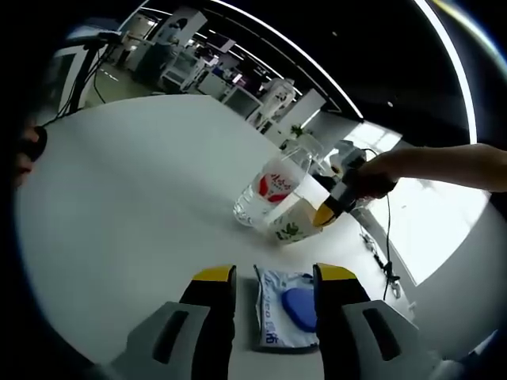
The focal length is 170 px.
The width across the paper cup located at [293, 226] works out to 6.0 centimeters.
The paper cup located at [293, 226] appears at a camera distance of 29.0 centimeters.
